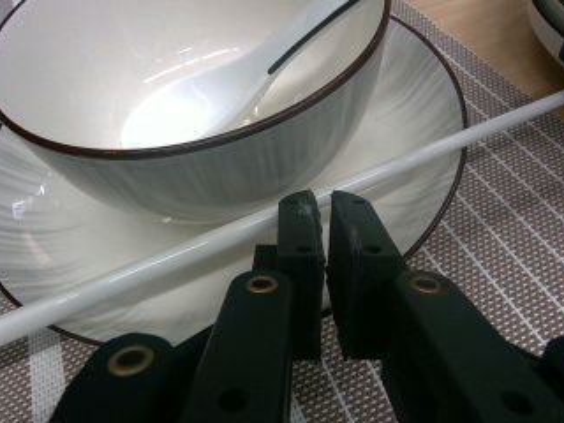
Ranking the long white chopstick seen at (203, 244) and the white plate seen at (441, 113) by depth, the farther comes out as the white plate.
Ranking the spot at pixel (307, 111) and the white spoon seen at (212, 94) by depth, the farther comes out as the white spoon seen at (212, 94).
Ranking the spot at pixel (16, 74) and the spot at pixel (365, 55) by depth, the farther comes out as the spot at pixel (16, 74).
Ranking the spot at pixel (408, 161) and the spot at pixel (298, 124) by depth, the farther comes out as the spot at pixel (408, 161).
